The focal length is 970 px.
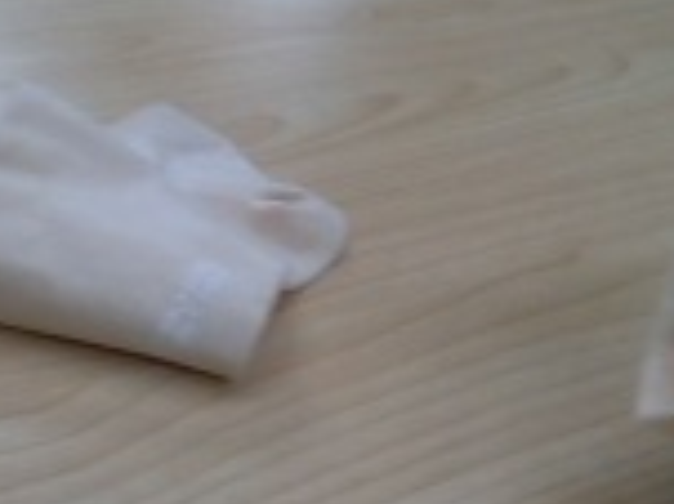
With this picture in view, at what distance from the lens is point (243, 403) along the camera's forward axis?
0.222 m

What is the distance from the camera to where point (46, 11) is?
14.34 inches

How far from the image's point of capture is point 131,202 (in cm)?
23.2

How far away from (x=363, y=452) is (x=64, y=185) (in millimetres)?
94

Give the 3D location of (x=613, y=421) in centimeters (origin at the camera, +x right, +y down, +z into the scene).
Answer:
(6.7, 4.2, 24.8)

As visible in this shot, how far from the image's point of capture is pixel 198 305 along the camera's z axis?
215mm

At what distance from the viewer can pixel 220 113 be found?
32.9 cm

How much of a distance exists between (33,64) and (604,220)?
19.6 centimetres

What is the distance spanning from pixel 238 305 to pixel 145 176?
0.165ft

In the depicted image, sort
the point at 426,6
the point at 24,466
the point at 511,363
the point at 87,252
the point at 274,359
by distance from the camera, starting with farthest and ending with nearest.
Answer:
1. the point at 426,6
2. the point at 511,363
3. the point at 274,359
4. the point at 87,252
5. the point at 24,466

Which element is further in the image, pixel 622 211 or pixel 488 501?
pixel 622 211

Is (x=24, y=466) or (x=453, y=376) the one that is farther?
(x=453, y=376)

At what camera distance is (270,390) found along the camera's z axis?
0.747 ft

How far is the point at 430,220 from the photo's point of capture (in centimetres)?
30.4

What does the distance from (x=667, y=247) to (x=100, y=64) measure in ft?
0.643

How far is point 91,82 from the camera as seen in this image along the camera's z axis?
1.076 feet

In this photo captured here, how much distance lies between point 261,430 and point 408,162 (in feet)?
0.455

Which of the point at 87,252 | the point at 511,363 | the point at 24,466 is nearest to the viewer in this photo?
the point at 24,466

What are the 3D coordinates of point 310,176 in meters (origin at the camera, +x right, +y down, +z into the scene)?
(-0.010, -0.023, 0.310)

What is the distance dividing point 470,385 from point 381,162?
0.340 feet

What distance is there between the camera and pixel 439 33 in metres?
0.422

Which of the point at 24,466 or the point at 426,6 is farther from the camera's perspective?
the point at 426,6

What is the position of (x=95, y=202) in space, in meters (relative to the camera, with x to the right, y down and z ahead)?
(-0.057, -0.012, 0.226)
